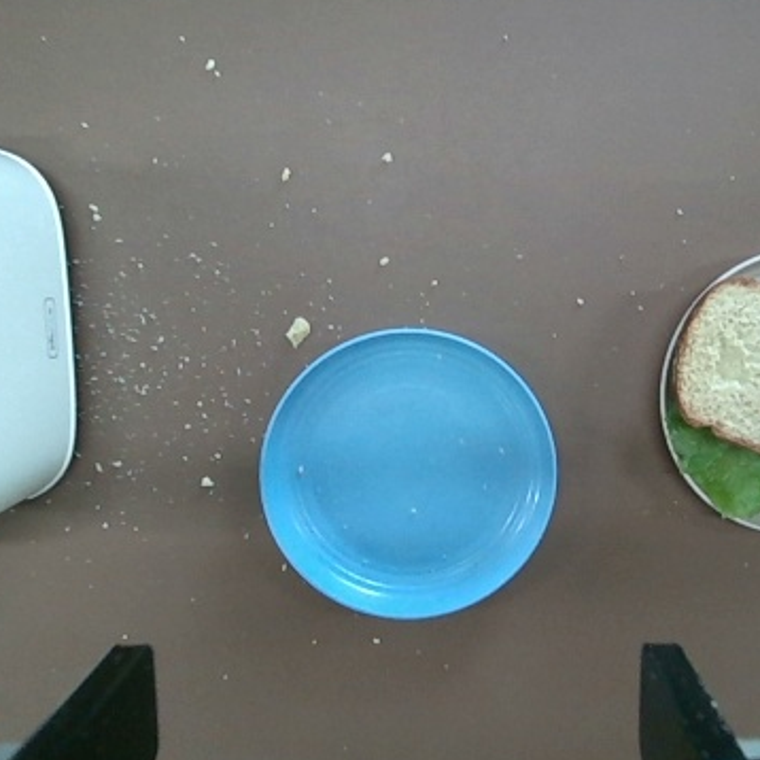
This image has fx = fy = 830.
Would turning the camera right swing it toward or away from the lettuce leaf near column 739, row 478? Answer: toward
For a person standing where the camera is and facing the same way, which hand, left or right, is nearer to the lettuce leaf near column 739, row 478? Answer: right
